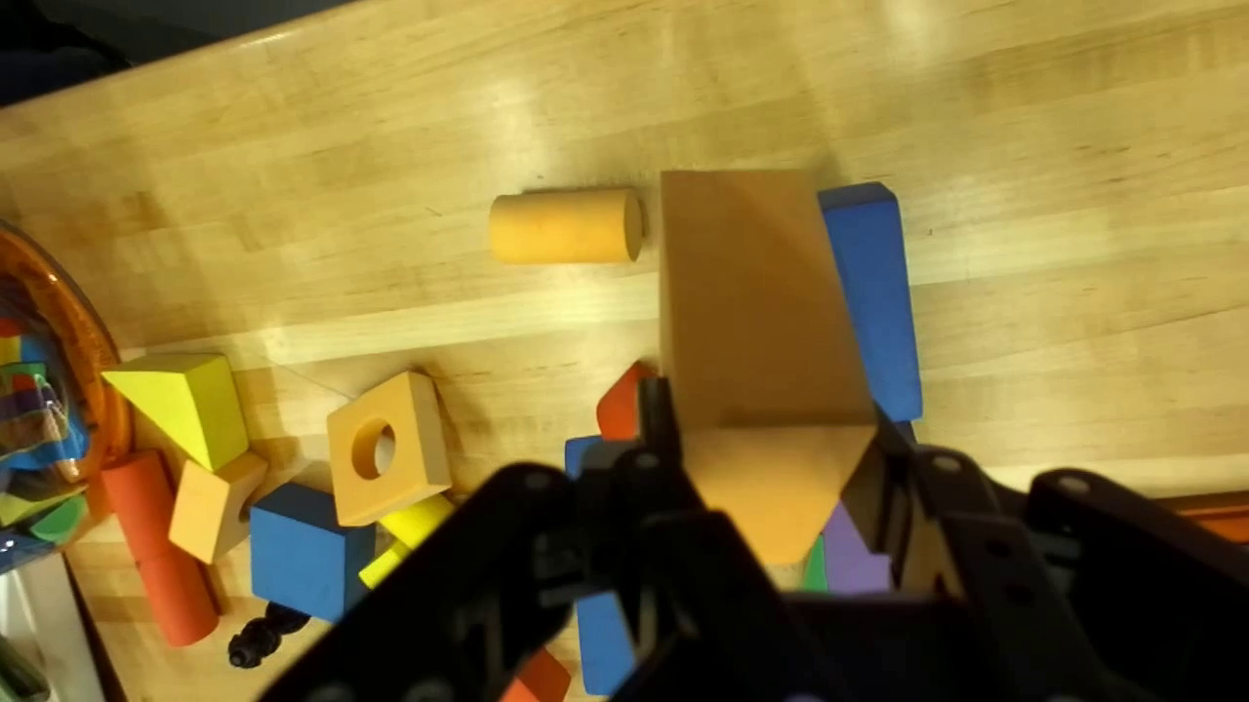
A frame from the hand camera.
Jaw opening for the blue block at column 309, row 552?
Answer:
8.1 cm
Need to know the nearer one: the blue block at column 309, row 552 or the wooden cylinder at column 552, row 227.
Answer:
the wooden cylinder
